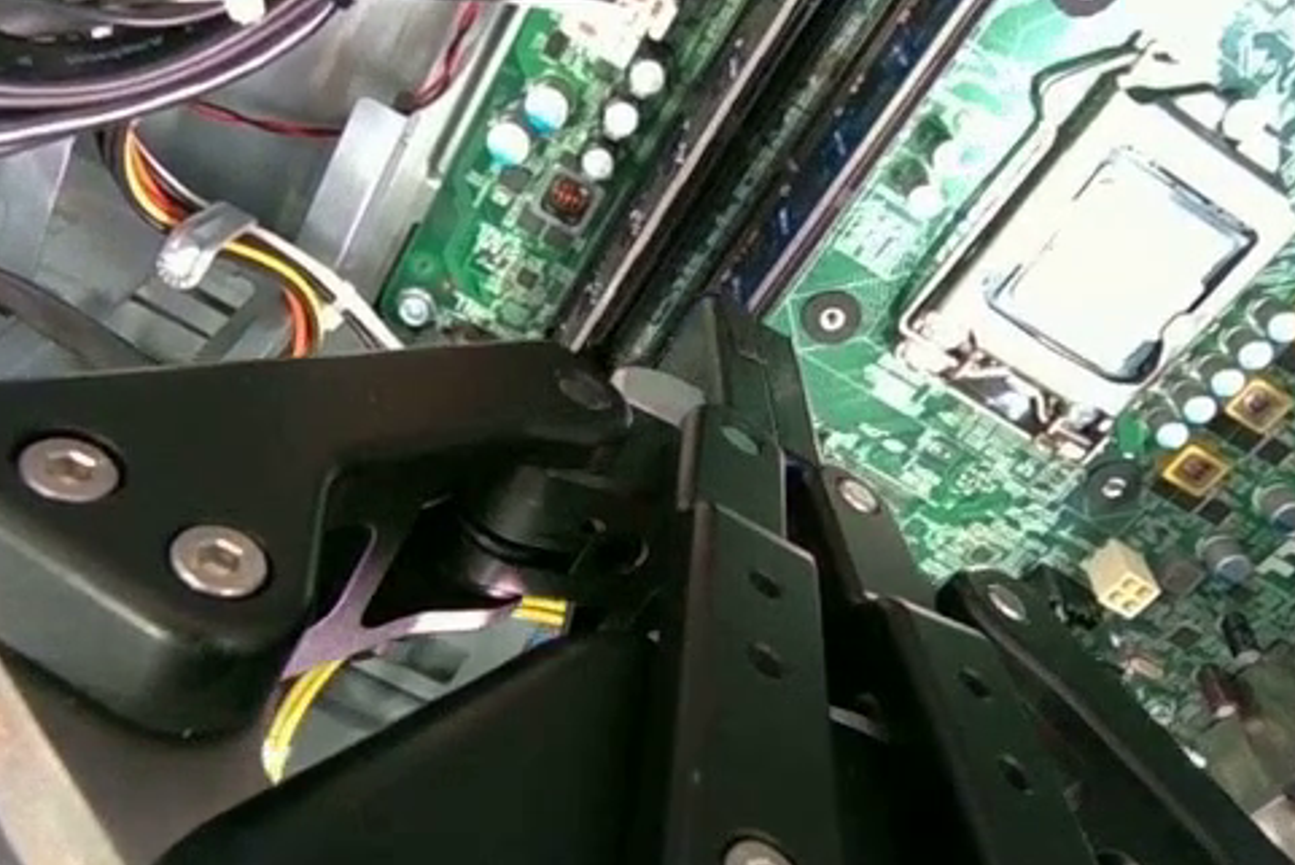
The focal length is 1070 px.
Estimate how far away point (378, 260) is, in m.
0.223
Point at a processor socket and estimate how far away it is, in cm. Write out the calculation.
Pixel: (1124, 270)
Edges: (1013, 423), (1208, 87)
Apparent span = √((1208 - 1013)² + (423 - 87)²) = 388 px
True span ≈ 7.3 cm
Depth = focal length × true span / apparent span = 1070 × 7.3 / 388 = 20.1 cm
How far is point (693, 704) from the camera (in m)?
0.076
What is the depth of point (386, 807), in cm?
6.6
